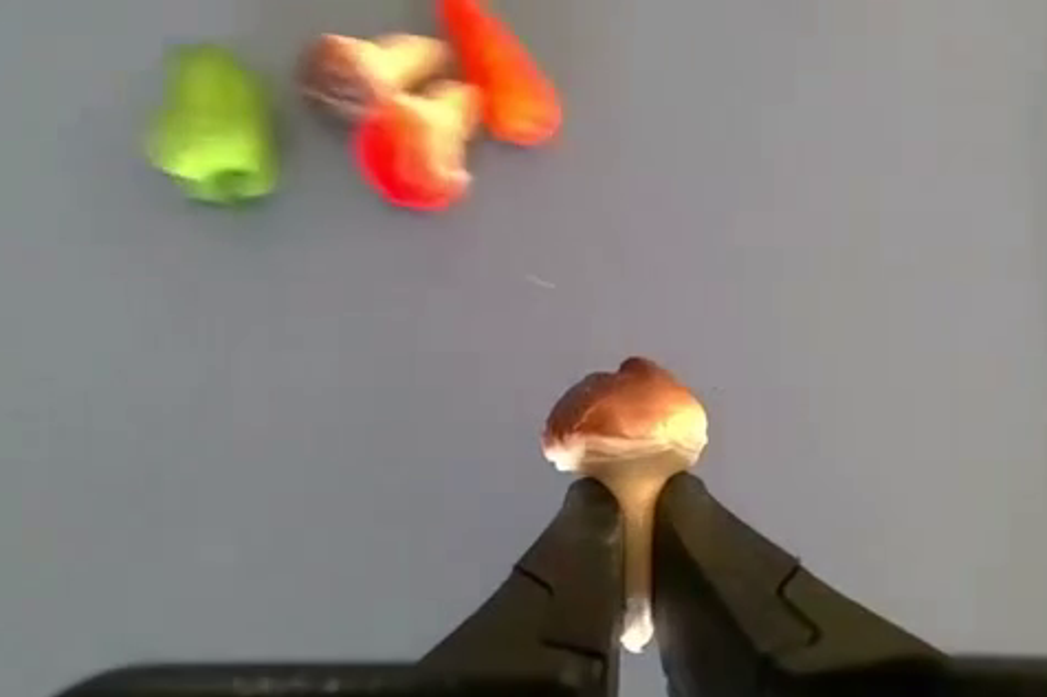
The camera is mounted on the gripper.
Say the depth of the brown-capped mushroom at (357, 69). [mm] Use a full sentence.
The brown-capped mushroom at (357, 69) sits 169 millimeters from the camera.

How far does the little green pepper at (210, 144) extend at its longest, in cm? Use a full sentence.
Lengthwise, the little green pepper at (210, 144) comes in at around 3.7 centimeters.

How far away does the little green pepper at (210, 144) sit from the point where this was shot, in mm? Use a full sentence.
In camera coordinates, the little green pepper at (210, 144) has a depth of 165 millimeters.

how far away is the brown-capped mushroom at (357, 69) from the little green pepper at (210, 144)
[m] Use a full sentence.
The estimated distance from the brown-capped mushroom at (357, 69) to the little green pepper at (210, 144) is 0.038 meters.

